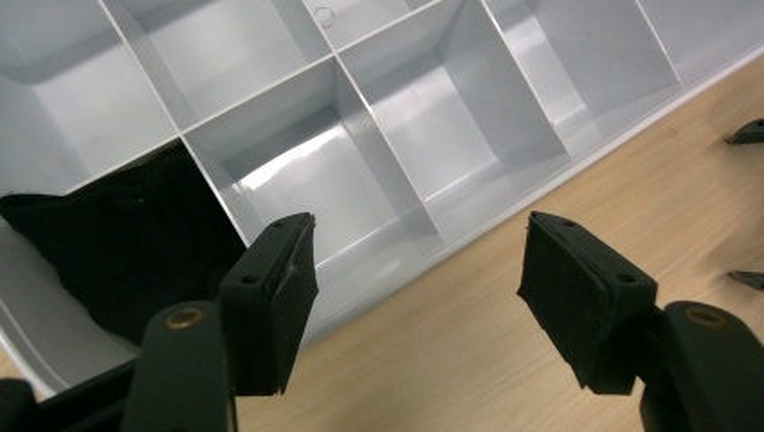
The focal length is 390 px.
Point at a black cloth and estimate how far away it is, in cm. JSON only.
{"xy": [136, 238], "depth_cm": 12.9}
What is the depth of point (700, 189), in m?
0.234
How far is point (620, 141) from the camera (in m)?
0.133
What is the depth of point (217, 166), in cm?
16.2
